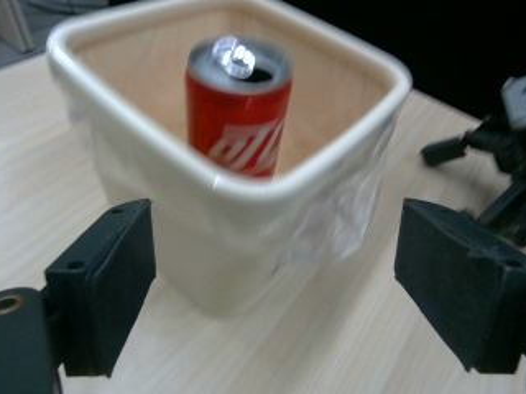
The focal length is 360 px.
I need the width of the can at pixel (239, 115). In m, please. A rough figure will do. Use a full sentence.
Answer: For the can at pixel (239, 115), the width is 0.05 meters.
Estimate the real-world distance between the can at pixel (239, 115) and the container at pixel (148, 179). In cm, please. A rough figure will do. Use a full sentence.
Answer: Measured in 3D, the distance from the can at pixel (239, 115) to the container at pixel (148, 179) is 5 centimeters.
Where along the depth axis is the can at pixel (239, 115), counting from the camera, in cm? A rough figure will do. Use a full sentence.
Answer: Seen from the camera, the can at pixel (239, 115) lies at a depth of 18 centimeters.
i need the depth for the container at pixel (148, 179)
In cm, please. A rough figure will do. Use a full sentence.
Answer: Seen from the camera, the container at pixel (148, 179) lies at a depth of 17 centimeters.
